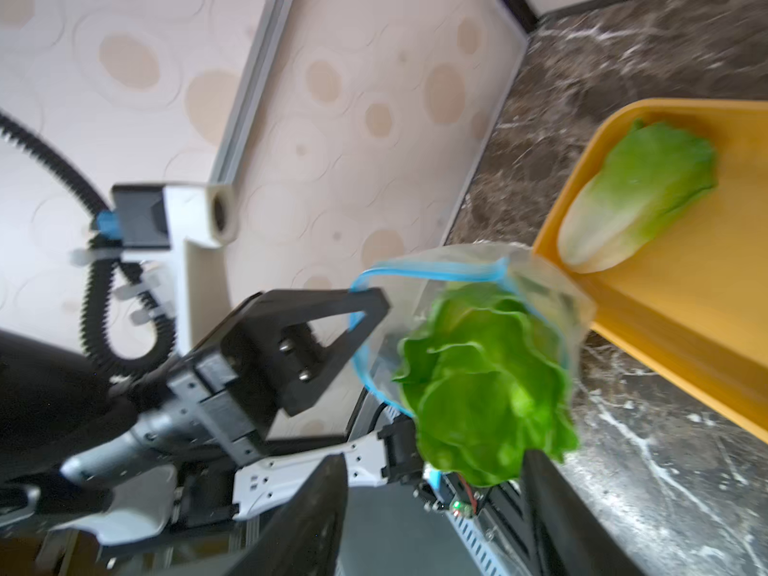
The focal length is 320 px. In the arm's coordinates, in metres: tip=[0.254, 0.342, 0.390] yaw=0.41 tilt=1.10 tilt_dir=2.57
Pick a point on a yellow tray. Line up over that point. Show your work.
Yellow tray: pixel (752, 303)
Going straight down, the gripper lands at: (708, 437)
Gap right in the image ≈ 0.066 m
Gap up in the image ≈ 0.119 m
Image right, in the arm's axes = (cos(yaw), sin(yaw)) = (cos(0.41), sin(0.41)) = (0.917, 0.399)
Image up, in the arm's axes = (-sin(yaw), cos(yaw)) = (-0.399, 0.917)
Move = gap right × image right + gap up × image up = 0.066 × (0.917, 0.399) + 0.119 × (-0.399, 0.917) = (0.013, 0.135) m
Target = tip + move = (0.254, 0.342) + (0.013, 0.135) = (0.267, 0.477) m
Distance to move = √(0.013² + 0.135²) = 0.136 m
Already lined up (within 0.02 m)? 0.136 ≥ 0.02, so no
